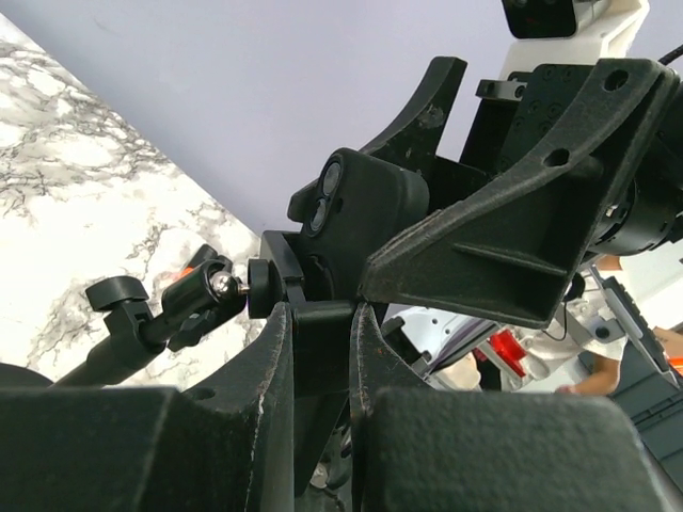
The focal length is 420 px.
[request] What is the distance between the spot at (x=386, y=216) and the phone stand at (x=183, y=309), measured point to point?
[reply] ~11.5 centimetres
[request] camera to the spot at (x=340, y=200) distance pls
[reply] I'd say 18.0 centimetres.
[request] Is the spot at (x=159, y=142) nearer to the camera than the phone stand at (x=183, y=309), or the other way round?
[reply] The phone stand at (x=183, y=309) is nearer the lens.
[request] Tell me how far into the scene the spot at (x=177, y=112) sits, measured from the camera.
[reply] Estimated at 64.2 centimetres.
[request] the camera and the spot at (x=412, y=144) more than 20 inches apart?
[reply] Nope.
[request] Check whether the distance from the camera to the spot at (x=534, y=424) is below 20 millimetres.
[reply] Nope.
